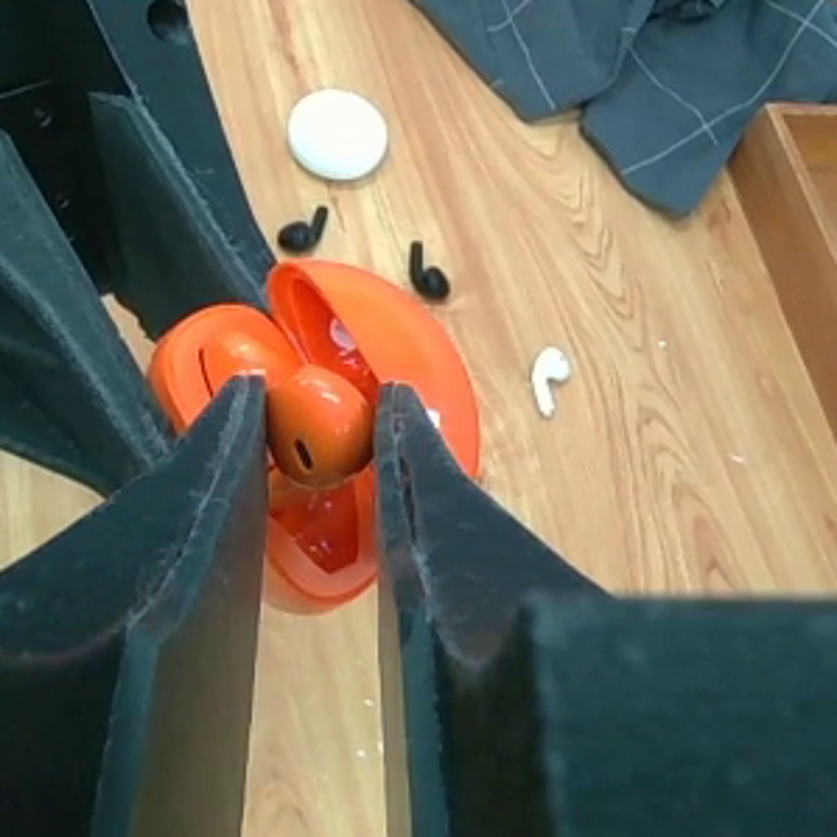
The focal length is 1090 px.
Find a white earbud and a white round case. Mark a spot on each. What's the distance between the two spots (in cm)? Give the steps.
White earbud: at (550, 379), depth ≈ 50.2 cm
White round case: at (337, 135), depth ≈ 53.6 cm
Offset in the image plane ≈ 15.2 cm
Depth offset = 53.6 - 50.2 = 3.4 cm
Straight-line distance = sqrt(offset in the image plane^2 + depth offset^2) = sqrt(15.2^2 + 3.4^2) = 15.6 cm
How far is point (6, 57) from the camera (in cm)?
19.7
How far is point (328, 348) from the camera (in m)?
0.161
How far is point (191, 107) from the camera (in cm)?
18.6
